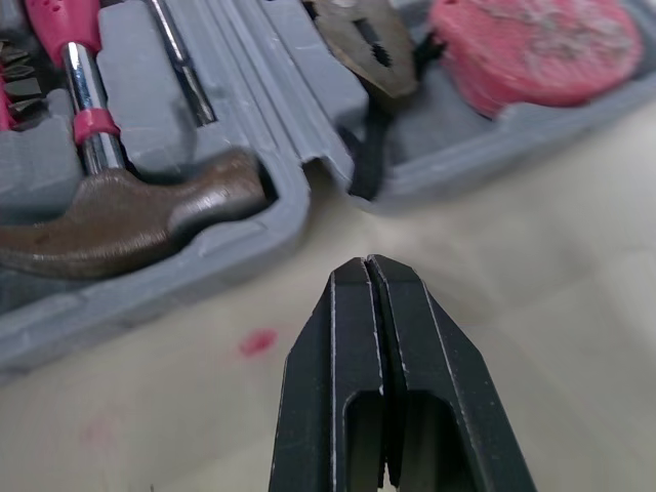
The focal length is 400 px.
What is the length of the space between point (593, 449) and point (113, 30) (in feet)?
0.572

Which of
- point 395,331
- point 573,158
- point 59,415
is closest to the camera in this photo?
point 395,331

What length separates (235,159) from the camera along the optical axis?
10.6 centimetres

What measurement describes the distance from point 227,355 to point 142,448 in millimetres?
28

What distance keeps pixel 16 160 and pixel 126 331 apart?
2.14 inches

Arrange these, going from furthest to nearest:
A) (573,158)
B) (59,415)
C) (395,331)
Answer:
(573,158) → (59,415) → (395,331)

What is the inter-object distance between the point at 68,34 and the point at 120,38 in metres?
0.016

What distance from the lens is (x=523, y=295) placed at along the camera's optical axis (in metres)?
0.105

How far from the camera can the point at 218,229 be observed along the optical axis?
0.315 feet

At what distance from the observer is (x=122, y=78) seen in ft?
0.384

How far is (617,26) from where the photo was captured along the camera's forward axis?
11.8 cm

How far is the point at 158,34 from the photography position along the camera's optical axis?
0.408ft

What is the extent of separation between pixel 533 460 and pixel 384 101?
9.9cm

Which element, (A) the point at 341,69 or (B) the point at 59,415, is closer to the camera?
(B) the point at 59,415

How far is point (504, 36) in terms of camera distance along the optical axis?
4.63 inches

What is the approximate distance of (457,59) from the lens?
4.75 inches

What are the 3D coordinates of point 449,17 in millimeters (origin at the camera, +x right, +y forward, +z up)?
(38, 122, 70)

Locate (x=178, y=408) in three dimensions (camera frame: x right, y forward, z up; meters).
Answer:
(-0.036, 0.096, -0.039)

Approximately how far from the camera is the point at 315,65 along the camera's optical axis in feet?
0.386

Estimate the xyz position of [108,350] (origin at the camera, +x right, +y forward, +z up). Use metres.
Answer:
(-0.056, 0.101, -0.026)

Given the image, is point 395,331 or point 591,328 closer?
point 395,331

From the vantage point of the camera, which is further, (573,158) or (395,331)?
(573,158)
